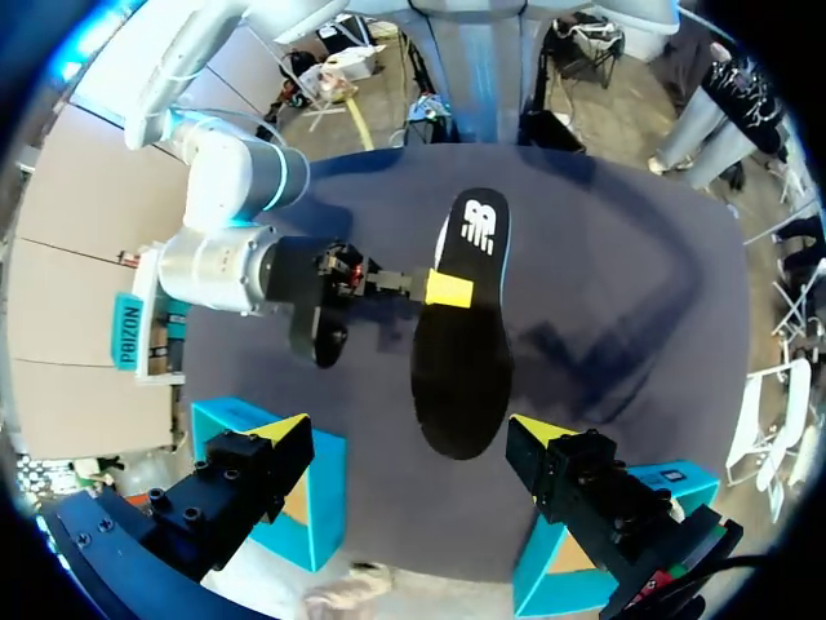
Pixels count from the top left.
Estimate depth: the insole. Give it in cm. Number only. Answer: 22.2
Is the insole more than 5.3 centimeters wide, edge to edge? Answer: yes
